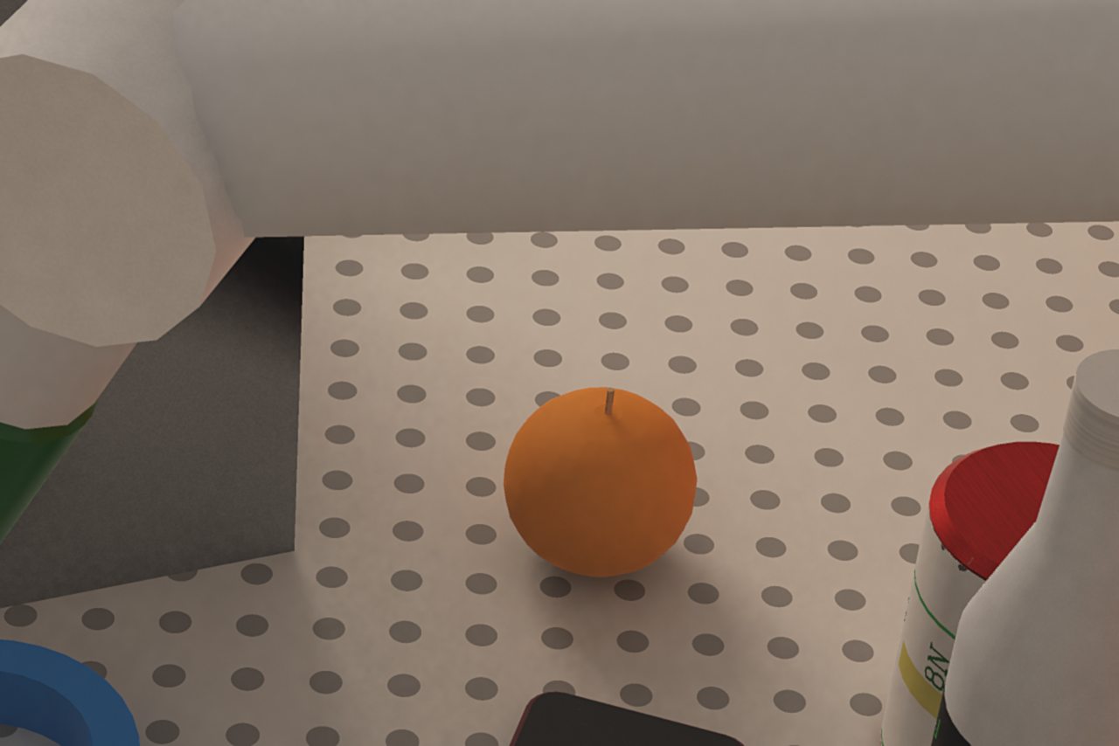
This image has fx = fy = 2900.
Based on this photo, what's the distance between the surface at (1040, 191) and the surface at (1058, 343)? 26.6 inches
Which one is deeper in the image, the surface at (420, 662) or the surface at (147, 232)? The surface at (420, 662)
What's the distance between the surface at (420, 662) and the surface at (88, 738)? 4.8 inches
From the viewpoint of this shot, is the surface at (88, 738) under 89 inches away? Yes
